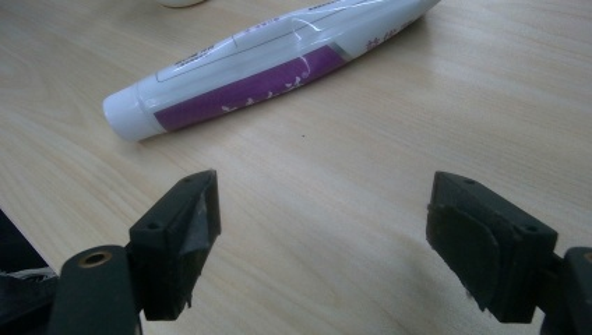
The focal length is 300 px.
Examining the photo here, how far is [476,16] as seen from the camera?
7.22 inches

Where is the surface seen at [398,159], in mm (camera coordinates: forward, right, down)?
(145, 49, -4)

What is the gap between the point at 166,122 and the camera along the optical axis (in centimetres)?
16.1

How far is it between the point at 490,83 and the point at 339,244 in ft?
0.38

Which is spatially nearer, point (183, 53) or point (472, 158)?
point (472, 158)

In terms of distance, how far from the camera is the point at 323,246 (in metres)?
0.13

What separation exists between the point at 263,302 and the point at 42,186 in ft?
0.49

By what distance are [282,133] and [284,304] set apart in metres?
0.09

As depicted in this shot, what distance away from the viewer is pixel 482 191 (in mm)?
79

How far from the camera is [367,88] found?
170 mm

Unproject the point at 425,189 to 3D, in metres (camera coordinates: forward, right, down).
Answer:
(0.136, 0.058, 0.010)

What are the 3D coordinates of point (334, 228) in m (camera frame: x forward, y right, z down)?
(0.135, 0.017, 0.027)

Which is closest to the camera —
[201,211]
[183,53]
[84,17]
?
[201,211]

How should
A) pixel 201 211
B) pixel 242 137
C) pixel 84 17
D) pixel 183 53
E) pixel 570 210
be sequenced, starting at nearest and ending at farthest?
pixel 201 211 < pixel 570 210 < pixel 242 137 < pixel 183 53 < pixel 84 17

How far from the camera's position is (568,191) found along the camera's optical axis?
4.94 inches

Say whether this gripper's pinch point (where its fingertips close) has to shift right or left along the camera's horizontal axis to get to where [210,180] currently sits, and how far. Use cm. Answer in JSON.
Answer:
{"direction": "left", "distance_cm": 3.3}

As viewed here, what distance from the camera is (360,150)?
0.498 feet

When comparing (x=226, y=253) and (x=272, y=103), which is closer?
(x=226, y=253)

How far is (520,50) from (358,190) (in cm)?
12.2

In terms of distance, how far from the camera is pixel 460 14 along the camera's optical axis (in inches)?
7.33

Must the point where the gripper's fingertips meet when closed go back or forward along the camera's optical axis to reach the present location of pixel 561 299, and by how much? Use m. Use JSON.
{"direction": "back", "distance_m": 0.052}

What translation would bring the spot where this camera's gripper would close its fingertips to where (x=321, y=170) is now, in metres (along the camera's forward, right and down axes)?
(0.037, 0.004, -0.005)

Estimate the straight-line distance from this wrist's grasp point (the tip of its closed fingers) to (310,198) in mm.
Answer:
32

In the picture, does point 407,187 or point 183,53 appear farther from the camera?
point 183,53

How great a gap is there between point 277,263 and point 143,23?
0.729ft

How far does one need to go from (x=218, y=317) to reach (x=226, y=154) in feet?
0.26

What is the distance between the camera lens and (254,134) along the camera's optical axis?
0.548 feet
